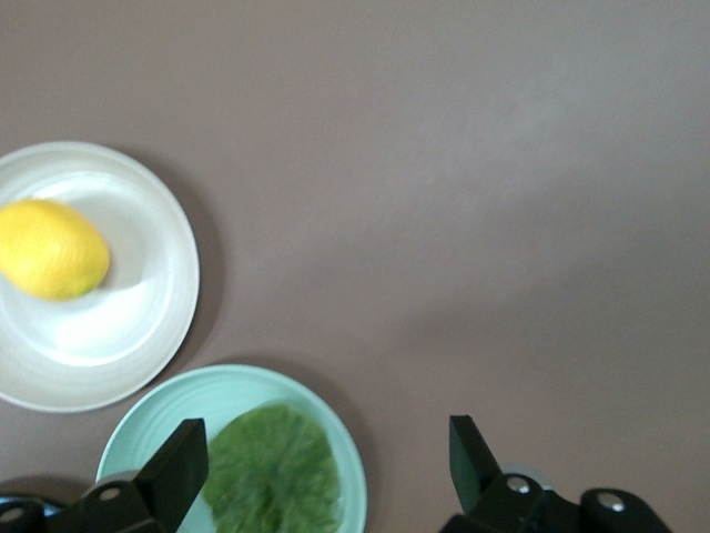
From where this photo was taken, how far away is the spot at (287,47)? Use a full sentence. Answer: The depth of the spot at (287,47) is 0.343 m.
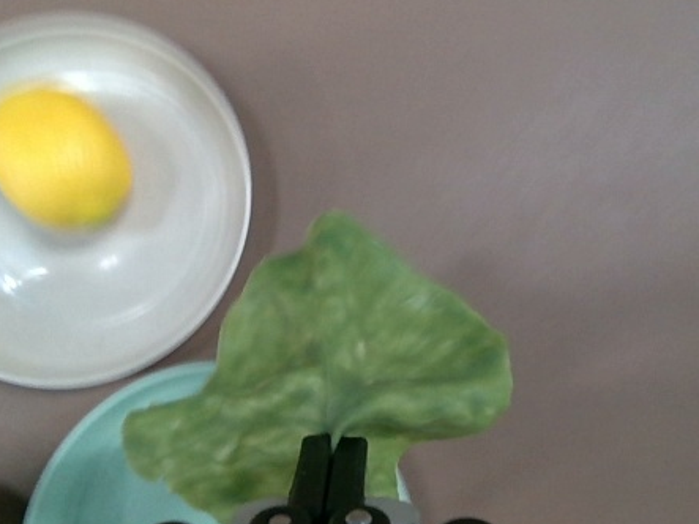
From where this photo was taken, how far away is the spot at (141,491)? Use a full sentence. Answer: The depth of the spot at (141,491) is 0.327 m.
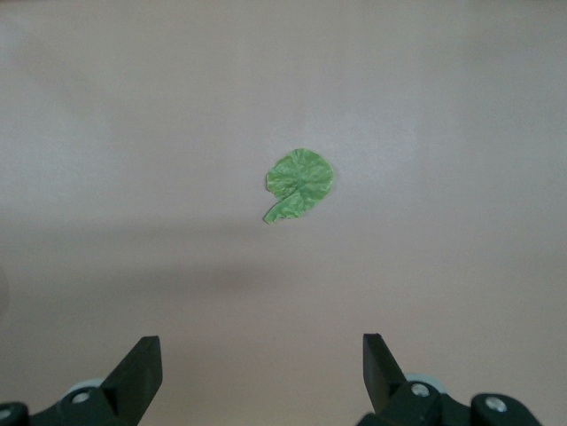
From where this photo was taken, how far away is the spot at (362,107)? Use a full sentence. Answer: The depth of the spot at (362,107) is 0.603 m.
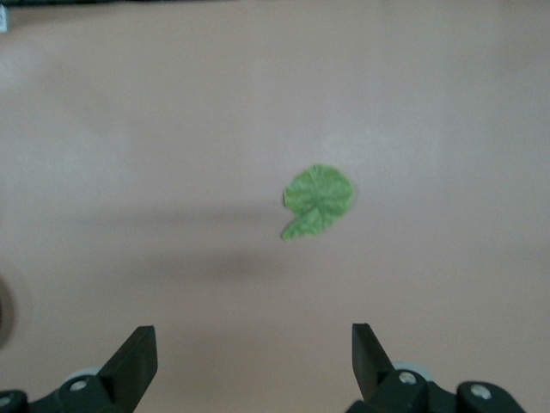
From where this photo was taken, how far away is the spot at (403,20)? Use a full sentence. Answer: The depth of the spot at (403,20) is 0.549 m.
